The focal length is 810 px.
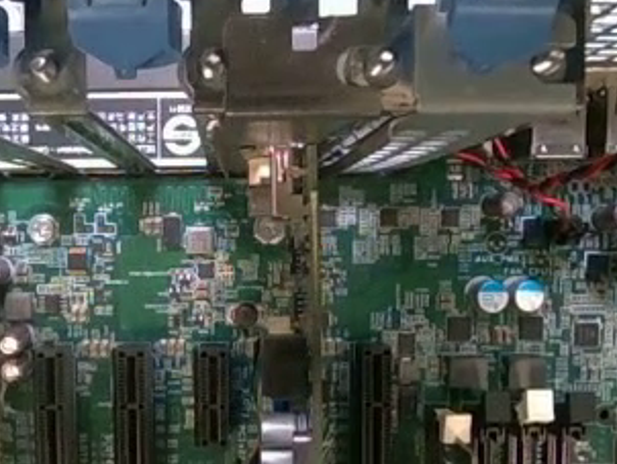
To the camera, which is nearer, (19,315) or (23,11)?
(23,11)

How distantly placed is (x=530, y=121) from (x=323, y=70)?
29mm

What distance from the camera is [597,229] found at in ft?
0.702

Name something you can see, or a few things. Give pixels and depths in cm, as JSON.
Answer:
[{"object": "green motherboard", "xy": [156, 276], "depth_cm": 20.5}, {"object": "gpu", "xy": [278, 460], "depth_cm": 14.6}]

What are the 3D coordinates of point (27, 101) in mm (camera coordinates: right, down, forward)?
(-35, -16, 98)

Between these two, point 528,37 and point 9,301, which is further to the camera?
point 9,301

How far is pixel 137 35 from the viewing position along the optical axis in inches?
3.42

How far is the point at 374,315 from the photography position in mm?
211

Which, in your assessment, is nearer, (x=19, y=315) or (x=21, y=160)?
(x=21, y=160)

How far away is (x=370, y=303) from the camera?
0.211m

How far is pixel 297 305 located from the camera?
0.208 meters

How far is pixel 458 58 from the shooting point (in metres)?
0.098

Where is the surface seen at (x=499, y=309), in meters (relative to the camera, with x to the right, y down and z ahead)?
(0.047, 0.020, 0.208)

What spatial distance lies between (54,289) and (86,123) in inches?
4.09

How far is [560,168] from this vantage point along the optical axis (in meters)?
0.209

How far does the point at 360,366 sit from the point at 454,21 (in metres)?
0.131

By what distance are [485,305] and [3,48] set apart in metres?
0.147

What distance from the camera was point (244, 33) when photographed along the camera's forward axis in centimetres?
9.7
